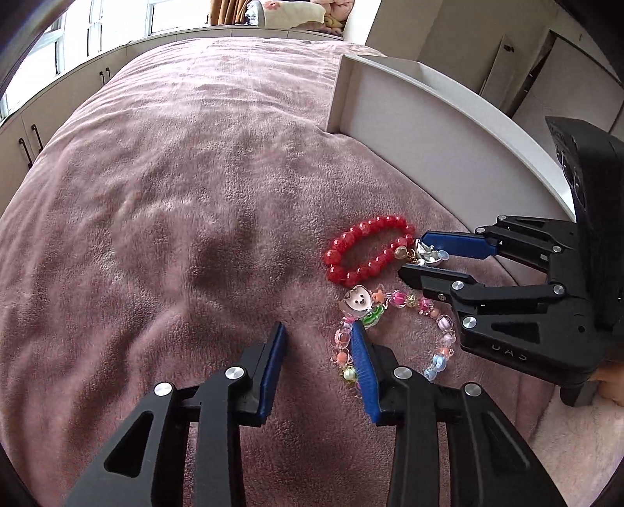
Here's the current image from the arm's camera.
further back: the spot at (475, 328) or the spot at (249, 226) ... The spot at (249, 226).
the spot at (453, 286) depth (from camera) ... 4.6 in.
the spot at (180, 180) depth ... 5.6 in.
distance camera to the spot at (456, 393) ... 2.6 in.
true distance the spot at (374, 156) to the spot at (453, 286) ... 6.2 in.
the spot at (192, 166) camera range ... 5.9 in.
the spot at (374, 156) depth from viewpoint ... 8.4 in.
Distance (the spot at (249, 226), the spot at (192, 166)) ... 2.9 in.
